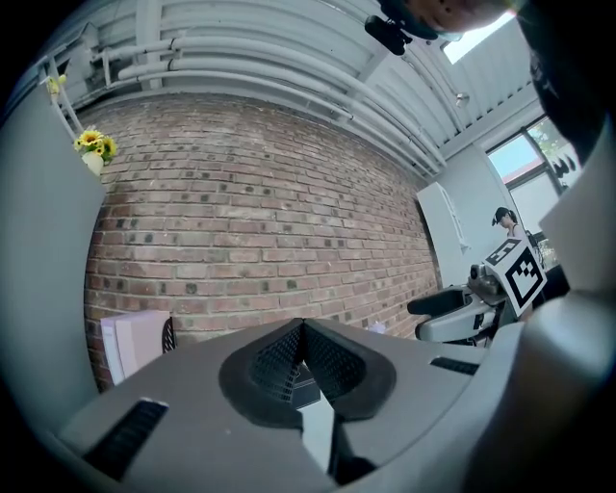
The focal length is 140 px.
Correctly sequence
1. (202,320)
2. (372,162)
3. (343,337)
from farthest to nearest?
(372,162) → (202,320) → (343,337)

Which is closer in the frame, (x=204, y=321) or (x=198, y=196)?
(x=204, y=321)

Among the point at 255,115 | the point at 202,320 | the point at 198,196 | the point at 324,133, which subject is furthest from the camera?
the point at 324,133

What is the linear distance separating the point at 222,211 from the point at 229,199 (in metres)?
0.061

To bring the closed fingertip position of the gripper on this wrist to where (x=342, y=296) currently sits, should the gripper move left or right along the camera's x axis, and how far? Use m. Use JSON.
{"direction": "right", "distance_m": 0.158}

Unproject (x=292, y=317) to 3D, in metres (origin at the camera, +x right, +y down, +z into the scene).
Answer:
(-0.056, 0.274, 0.524)

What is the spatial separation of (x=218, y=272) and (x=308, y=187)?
1.960 ft

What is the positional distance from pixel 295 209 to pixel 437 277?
158.2cm

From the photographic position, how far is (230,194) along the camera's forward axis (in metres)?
0.557

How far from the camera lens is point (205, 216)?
0.491 m

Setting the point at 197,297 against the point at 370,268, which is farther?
the point at 370,268

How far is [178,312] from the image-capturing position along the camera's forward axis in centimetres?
36.6

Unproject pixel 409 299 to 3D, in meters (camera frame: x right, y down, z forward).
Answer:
(0.729, 0.382, 0.868)

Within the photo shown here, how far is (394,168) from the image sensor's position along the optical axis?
4.742 feet

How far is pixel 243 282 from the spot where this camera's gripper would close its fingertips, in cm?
45.4

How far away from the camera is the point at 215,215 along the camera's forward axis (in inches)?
20.04

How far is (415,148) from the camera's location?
138.7 cm

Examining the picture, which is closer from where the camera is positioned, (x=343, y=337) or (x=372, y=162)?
(x=343, y=337)

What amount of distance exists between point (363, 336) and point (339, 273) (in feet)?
2.050

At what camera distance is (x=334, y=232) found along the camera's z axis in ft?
2.401

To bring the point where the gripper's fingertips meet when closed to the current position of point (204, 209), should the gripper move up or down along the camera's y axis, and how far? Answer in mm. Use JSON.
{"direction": "up", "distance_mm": 199}

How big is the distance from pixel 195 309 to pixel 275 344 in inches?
20.21

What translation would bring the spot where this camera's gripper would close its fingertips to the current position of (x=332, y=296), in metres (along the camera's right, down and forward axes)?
(0.108, 0.170, 0.514)

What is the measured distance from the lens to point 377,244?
86.2 centimetres

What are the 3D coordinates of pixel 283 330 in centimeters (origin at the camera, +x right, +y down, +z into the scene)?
(-1.4, 5.1, 8.0)

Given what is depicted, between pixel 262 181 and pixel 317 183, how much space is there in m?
0.311

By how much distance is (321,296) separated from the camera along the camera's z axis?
0.603 m
